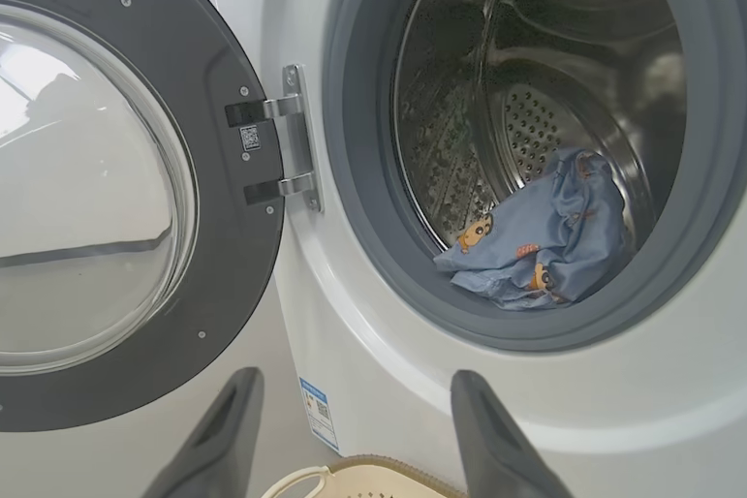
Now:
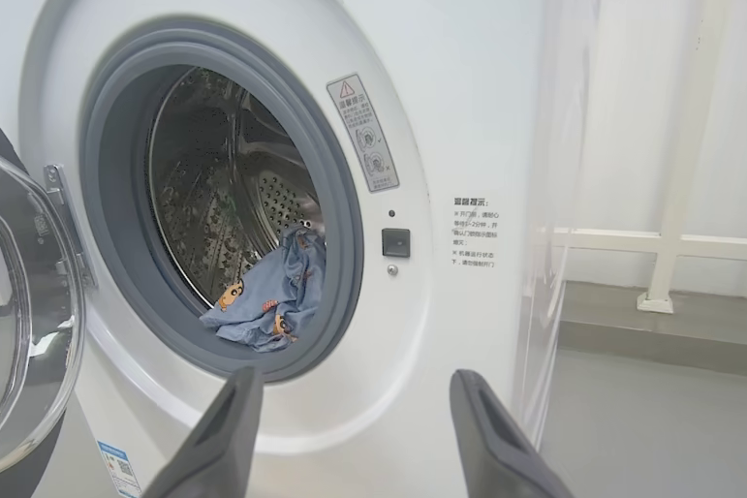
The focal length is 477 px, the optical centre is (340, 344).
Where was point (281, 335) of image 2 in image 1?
[541, 292]
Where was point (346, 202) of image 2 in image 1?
[744, 92]
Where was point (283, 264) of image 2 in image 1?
[553, 198]
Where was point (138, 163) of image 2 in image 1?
[386, 62]
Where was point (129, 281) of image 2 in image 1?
[360, 208]
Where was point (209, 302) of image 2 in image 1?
[443, 242]
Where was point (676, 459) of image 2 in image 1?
out of view
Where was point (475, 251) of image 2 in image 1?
out of view
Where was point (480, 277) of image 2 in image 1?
out of view
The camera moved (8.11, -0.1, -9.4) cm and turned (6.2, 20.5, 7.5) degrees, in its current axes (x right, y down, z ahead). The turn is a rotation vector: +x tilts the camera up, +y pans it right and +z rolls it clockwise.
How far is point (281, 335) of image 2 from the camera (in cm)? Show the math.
Same point in image 1: (541, 292)
Lens distortion: small
Without the rotation = (541, 292) rotated by (-6.2, -20.5, -7.5) degrees = (355, 333)
Shift in x = 355 - 281 = 74 px
Pixels from centre = 355 - 340 = 15 px
Depth = (focal length · move right - pixels from centre · move ahead) / shift = (477 · 8.11 - 15 · (-9.4)) / 74 = (3868.47 - (-141)) / 74 = 4009.47 / 74 = 54.2 cm
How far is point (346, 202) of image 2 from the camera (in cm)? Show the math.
Same point in image 1: (744, 92)
Lens distortion: too large to triangulate
Estimated depth ≈ 37.1 cm
